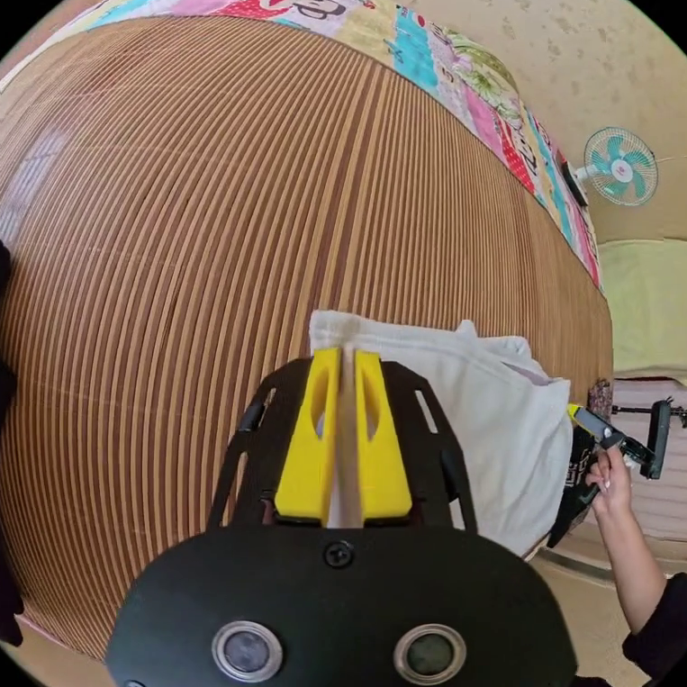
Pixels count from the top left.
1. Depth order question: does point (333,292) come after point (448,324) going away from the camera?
No.
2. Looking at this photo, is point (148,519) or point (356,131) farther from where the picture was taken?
Point (356,131).
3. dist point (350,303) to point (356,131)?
194 mm.
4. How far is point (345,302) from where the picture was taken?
189 mm.
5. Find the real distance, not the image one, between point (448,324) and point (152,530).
301 mm.
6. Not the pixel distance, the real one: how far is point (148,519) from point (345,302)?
209 mm.
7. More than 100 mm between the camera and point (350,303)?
Yes.
